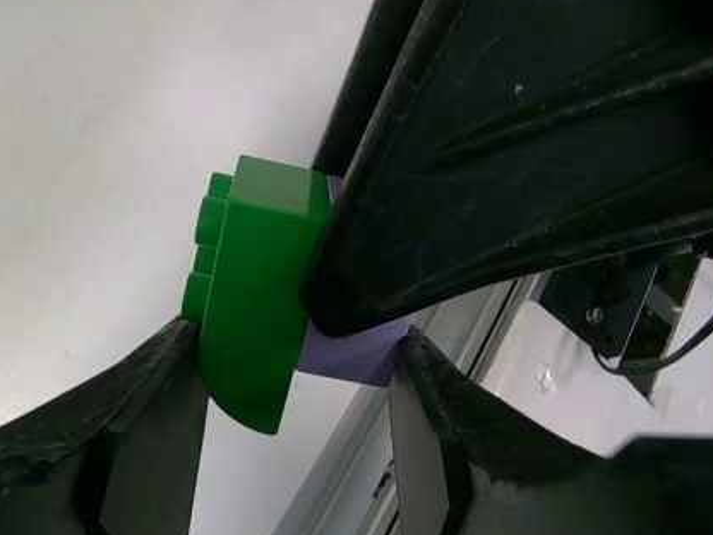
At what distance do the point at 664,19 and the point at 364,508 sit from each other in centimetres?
34.7

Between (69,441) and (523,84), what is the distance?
0.081 meters

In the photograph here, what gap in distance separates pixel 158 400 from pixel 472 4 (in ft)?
0.248

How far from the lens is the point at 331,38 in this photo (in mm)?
445

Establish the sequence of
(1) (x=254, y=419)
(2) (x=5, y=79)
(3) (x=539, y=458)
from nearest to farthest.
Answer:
(3) (x=539, y=458) < (1) (x=254, y=419) < (2) (x=5, y=79)

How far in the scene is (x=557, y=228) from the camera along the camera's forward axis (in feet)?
0.368

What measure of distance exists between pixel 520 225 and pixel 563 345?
37.6 cm

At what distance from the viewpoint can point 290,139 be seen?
1.368ft

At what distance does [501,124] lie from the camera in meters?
0.106

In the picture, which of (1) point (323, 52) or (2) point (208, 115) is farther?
(1) point (323, 52)

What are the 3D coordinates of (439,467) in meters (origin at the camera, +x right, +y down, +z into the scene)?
(0.010, 0.025, 0.084)

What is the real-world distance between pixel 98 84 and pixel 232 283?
299 millimetres

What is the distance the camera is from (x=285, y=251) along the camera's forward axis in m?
0.123

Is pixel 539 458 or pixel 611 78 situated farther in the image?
pixel 611 78

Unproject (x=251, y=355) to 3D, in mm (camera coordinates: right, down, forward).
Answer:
(-20, 17, 130)

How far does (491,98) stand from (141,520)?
0.081 meters

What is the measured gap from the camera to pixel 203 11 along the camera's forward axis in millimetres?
411

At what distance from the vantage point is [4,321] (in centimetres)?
33.0

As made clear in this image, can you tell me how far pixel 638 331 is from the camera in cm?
49.8

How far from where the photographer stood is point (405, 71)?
103 millimetres

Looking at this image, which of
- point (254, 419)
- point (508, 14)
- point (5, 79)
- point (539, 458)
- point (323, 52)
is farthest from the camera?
point (323, 52)

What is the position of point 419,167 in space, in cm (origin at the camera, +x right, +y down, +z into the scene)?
(1.0, -1.6, 10.8)

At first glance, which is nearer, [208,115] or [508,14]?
[508,14]
